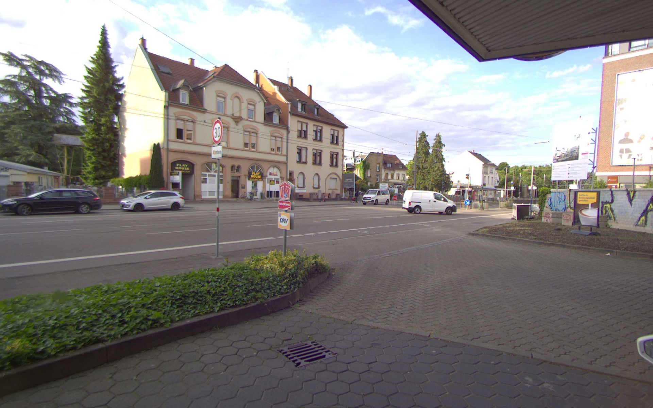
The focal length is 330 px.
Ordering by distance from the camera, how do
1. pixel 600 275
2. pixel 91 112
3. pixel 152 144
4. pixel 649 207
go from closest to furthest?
1. pixel 600 275
2. pixel 649 207
3. pixel 152 144
4. pixel 91 112

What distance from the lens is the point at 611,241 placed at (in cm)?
952

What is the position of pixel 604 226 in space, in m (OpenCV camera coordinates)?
(11.94, 0.86, 14.54)

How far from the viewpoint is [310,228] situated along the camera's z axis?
1467cm

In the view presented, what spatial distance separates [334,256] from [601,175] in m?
36.0

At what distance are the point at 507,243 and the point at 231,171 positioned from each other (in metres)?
32.8

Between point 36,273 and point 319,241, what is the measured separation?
24.5 ft

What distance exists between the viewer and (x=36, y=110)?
62.6 metres

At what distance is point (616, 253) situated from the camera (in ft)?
28.0

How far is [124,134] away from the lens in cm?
3857

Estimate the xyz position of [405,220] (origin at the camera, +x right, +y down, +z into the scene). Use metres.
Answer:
(4.56, 0.79, 19.93)

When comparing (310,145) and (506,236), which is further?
(310,145)

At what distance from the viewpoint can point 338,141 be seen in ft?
174

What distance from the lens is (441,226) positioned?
1698cm

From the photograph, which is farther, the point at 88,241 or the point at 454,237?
the point at 454,237

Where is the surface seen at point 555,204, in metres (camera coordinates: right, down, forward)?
(14.00, -0.12, 20.67)

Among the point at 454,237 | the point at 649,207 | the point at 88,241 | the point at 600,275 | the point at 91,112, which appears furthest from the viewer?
the point at 91,112

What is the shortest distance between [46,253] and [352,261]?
301 inches

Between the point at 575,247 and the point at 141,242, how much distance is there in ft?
42.0

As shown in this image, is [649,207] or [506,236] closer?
[506,236]

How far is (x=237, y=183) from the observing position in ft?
129

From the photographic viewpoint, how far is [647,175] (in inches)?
1197

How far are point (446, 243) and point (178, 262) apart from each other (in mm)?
8221
